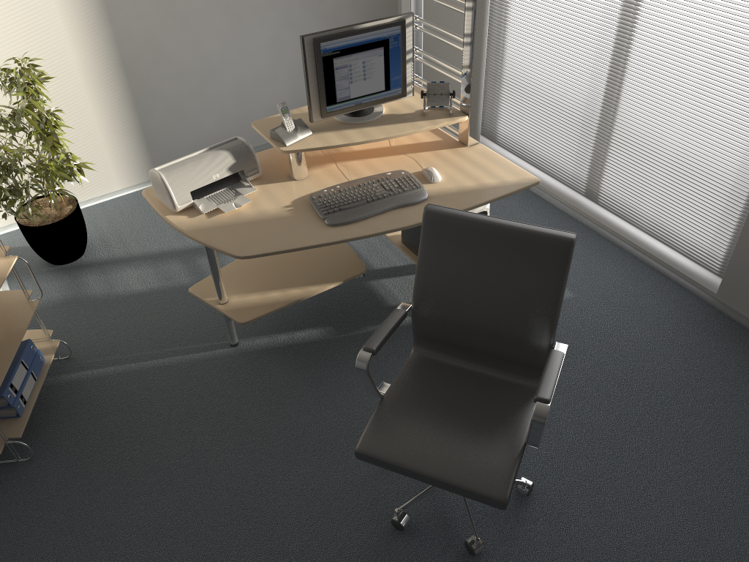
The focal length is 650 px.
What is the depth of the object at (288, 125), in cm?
280.5
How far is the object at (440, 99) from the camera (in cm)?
293.0
